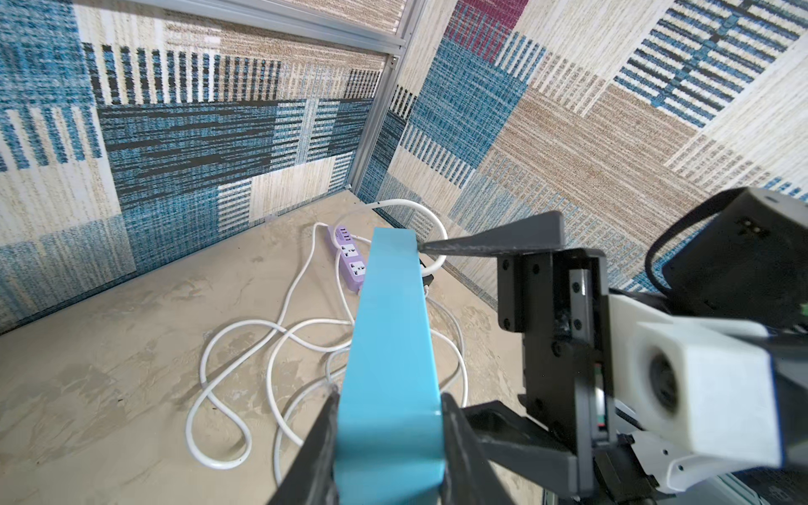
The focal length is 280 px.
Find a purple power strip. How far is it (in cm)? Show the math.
Position in the image: (352, 261)
Endpoints: (347, 230), (356, 292)
Size in the image = sqrt((356 - 347)^2 + (292 - 230)^2) = 63 px
True size ≈ 14.7 cm
Distance = focal length * true size / size in the image = 280 * 14.7 / 63 = 65.3 cm
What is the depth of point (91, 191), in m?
0.341
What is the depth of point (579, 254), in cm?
16.6
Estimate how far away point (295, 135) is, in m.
0.587
